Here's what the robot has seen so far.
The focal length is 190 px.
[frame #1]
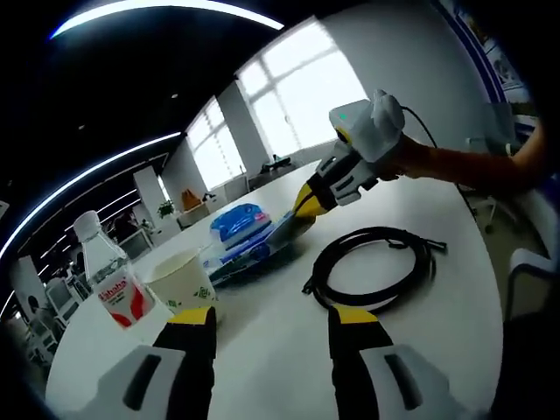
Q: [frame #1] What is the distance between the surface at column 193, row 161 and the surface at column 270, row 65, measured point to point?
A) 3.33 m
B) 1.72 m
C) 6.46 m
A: A
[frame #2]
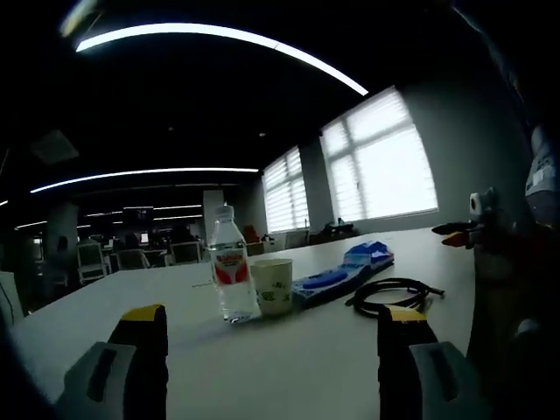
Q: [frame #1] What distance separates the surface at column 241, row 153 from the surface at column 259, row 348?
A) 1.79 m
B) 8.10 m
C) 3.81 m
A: C
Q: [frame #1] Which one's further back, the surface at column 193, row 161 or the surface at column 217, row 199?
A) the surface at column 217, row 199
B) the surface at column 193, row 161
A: B
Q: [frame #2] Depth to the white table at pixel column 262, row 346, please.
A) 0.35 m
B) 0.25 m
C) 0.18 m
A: C
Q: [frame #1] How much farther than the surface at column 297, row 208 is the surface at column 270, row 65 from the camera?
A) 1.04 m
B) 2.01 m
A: B
